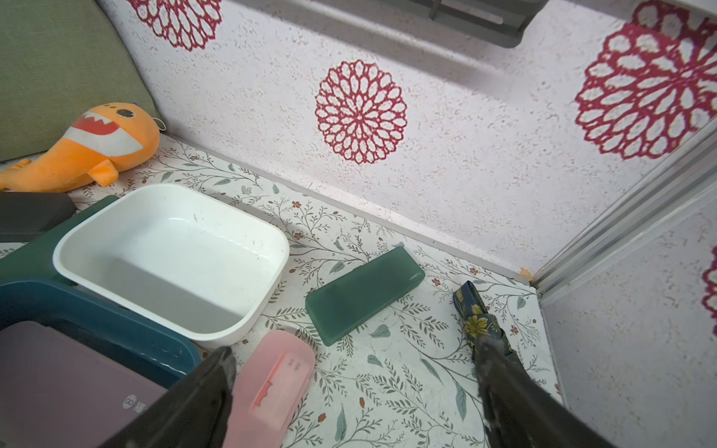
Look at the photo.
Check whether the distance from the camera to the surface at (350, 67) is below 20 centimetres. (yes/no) no
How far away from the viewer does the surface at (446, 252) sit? Looks like 50.6 centimetres.
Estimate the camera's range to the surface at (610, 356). 37.5 centimetres.
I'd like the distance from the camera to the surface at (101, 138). Maybe 40.1 centimetres.
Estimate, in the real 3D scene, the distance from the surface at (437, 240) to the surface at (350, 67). That's roughly 36.1 centimetres.
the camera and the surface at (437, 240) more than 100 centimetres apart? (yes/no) no
